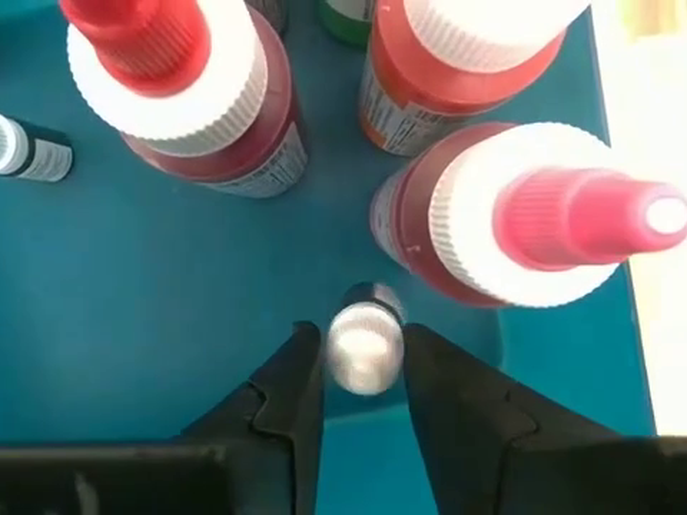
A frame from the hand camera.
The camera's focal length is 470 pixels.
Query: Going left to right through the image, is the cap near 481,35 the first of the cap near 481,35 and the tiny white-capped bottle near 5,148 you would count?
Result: no
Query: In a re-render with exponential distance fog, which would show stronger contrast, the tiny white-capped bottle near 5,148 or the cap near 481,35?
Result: the cap
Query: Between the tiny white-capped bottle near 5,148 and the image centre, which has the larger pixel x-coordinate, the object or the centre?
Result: the centre
